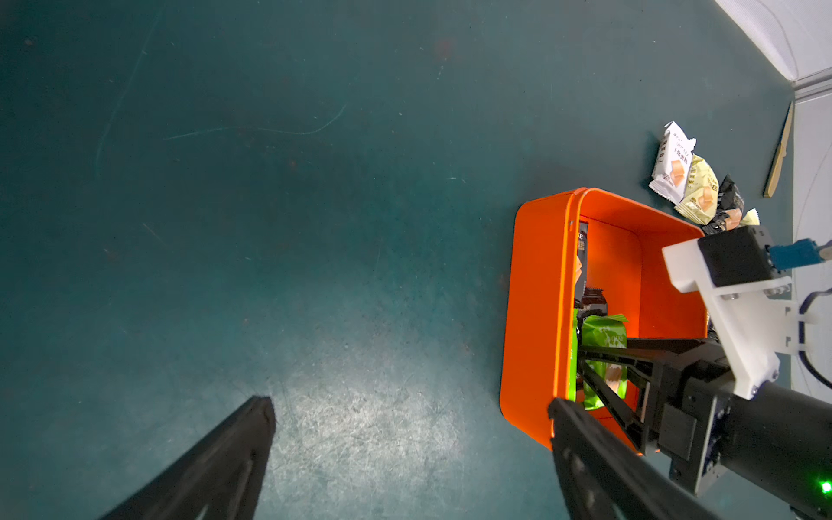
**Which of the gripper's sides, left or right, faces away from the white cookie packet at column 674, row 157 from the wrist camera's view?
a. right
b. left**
b. left

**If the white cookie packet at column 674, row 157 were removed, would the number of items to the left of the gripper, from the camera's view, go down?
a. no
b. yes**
a. no

